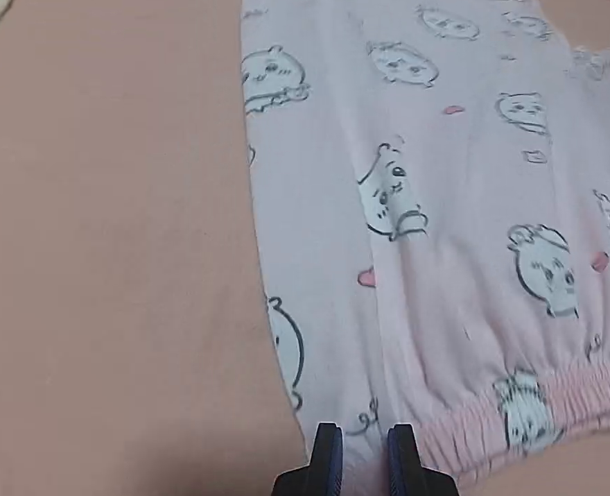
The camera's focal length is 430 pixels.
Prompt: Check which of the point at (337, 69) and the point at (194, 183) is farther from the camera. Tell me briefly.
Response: The point at (337, 69) lies farther out.

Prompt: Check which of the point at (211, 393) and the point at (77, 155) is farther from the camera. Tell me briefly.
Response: The point at (77, 155) lies farther out.

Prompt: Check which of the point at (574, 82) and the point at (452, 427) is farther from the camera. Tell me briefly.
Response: The point at (574, 82) lies farther out.

